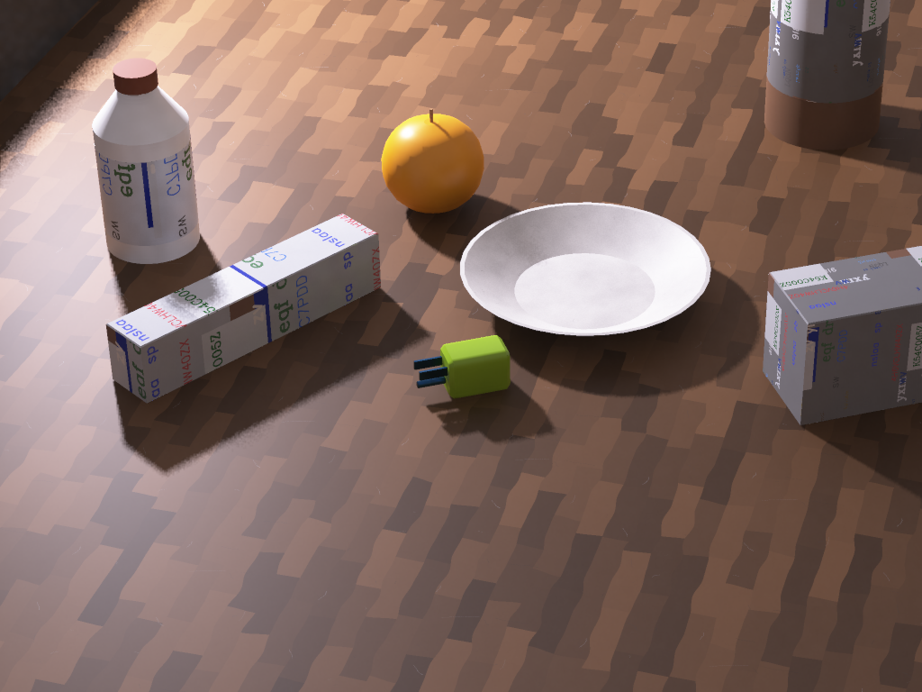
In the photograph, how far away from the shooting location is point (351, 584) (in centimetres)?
136.7

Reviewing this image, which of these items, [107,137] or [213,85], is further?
[213,85]

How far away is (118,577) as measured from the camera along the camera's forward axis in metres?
1.38

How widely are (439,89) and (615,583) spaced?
62.3cm

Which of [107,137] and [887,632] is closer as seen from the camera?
[887,632]

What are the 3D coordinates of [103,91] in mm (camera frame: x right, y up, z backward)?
(-286, 203, -1883)

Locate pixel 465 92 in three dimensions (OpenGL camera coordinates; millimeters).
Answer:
(3, 201, -1869)

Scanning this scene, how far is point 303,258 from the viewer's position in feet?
5.19

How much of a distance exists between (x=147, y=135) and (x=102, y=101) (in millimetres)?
271

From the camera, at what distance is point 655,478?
1.45 m

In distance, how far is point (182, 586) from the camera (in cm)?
136.9

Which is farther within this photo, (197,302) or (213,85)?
(213,85)

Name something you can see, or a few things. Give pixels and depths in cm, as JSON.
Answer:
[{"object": "charger", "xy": [468, 368], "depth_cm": 150.5}, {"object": "plate", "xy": [585, 268], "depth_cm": 163.9}]

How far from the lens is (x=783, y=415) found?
1.50 metres

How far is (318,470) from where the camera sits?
145.9 centimetres

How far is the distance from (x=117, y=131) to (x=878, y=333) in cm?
53.6

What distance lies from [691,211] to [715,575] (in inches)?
16.26

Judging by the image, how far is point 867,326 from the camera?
145.8 centimetres
